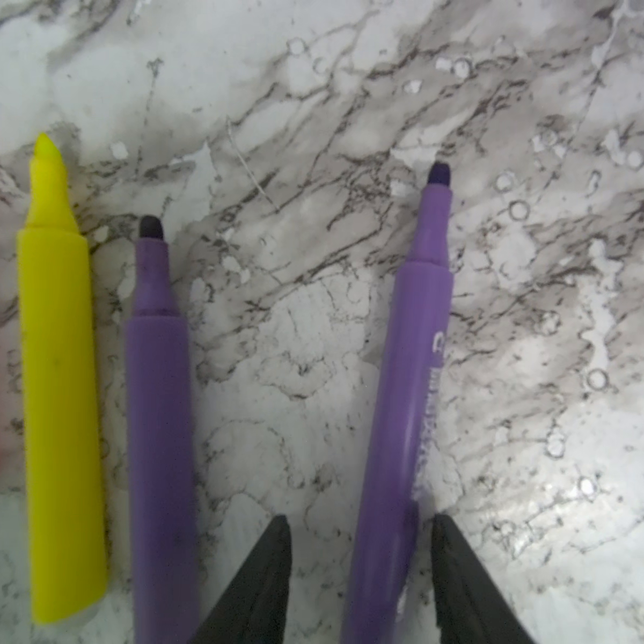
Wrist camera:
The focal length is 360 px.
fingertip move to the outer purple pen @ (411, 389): 1.3 centimeters to the right, 3.7 centimeters up and 0.8 centimeters forward
